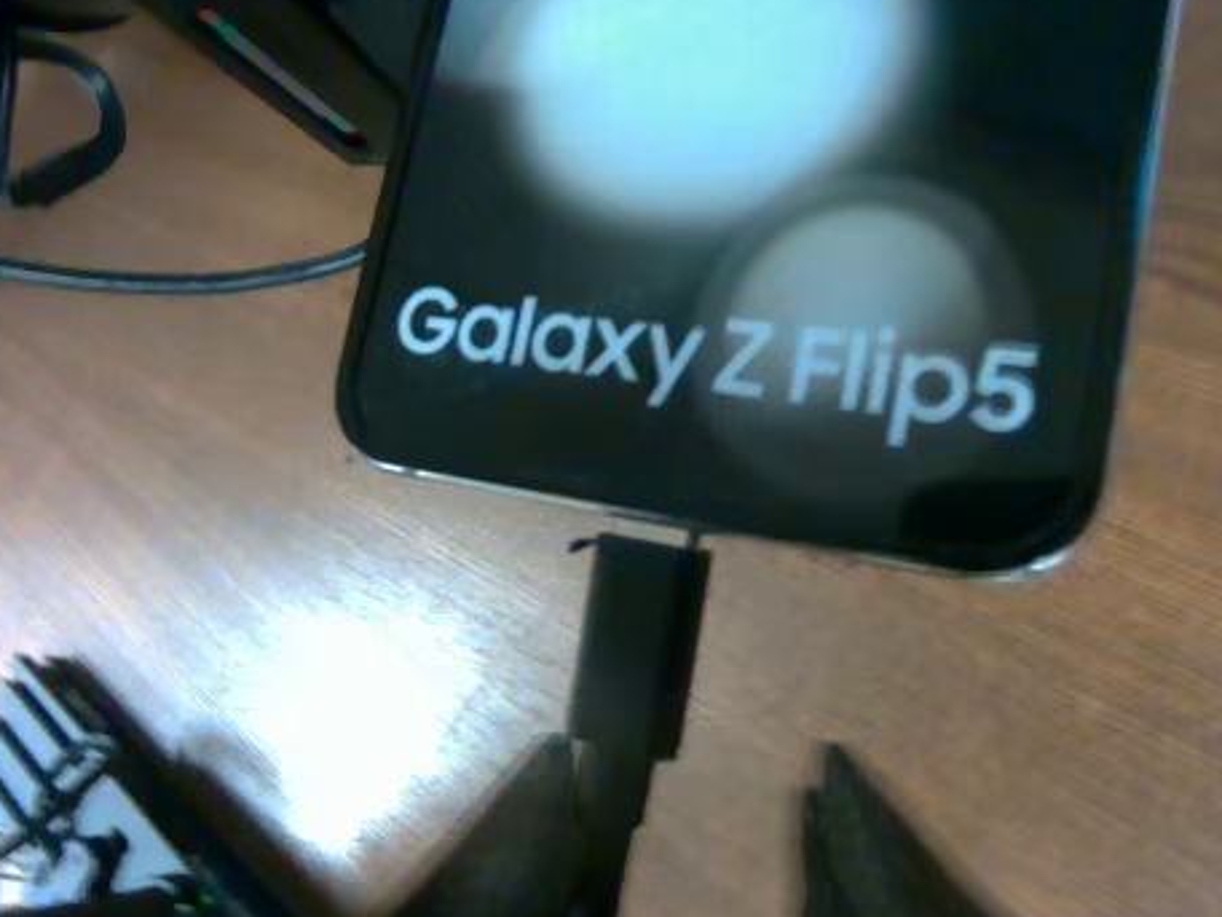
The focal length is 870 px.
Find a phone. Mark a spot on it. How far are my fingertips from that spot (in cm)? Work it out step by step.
Where the fingertips would meet: pixel (700, 780), depth ≈ 9.5 cm
Phone: pixel (743, 304), depth ≈ 7.5 cm
Forward = object depth - fingertip depth = 7.5 - 9.5 = -2.0 cm
Right of the fingertips ≈ 0.4 cm
Down from the fingertips ≈ -4.8 cm
Straight-line distance = √(forward² + right² + down²) = √((-2.0)² + 0.4² + (-4.8)²) = 5.2 cm
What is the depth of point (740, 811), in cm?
26.8
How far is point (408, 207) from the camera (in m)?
0.09
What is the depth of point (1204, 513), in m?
0.23
